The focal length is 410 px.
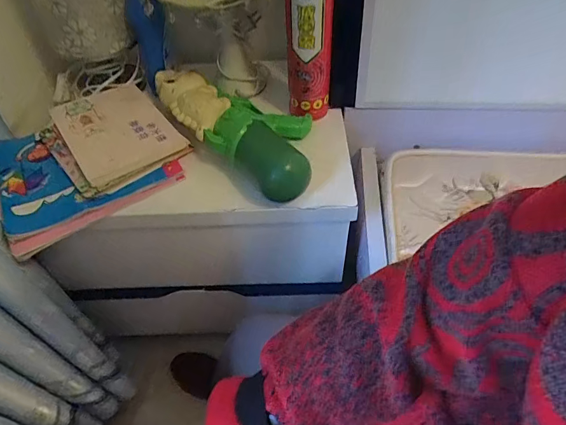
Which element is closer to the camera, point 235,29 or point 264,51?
point 235,29

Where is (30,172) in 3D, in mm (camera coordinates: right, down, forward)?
(-367, -58, 597)

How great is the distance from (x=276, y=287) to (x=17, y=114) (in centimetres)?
55.4

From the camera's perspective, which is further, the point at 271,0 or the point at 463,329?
the point at 271,0

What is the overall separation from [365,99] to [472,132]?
0.723 ft

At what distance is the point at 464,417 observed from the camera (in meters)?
0.337

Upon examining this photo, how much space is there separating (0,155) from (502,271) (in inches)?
26.28

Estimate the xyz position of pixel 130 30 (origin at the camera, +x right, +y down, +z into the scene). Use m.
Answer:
(-0.242, -0.287, 0.651)

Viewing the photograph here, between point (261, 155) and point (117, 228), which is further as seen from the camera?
point (117, 228)

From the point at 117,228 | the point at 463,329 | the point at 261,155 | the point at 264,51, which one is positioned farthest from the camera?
the point at 264,51

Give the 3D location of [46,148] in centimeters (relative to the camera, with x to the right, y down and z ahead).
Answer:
(-35.7, -9.6, 62.1)

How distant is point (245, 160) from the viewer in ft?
1.811

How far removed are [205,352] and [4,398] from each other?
40.0 cm

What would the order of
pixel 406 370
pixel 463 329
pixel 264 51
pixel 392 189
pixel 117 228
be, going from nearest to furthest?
pixel 463 329
pixel 406 370
pixel 117 228
pixel 392 189
pixel 264 51

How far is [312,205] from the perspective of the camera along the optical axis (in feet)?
1.803

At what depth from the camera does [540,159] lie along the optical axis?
2.219 ft

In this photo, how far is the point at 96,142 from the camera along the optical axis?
23.29 inches

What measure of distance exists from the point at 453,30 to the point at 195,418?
31.74 inches

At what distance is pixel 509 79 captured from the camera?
0.596 meters

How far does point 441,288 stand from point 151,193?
43.8cm

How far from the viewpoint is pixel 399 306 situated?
265mm

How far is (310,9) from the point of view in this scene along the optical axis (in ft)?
1.736

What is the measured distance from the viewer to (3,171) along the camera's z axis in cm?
58.8
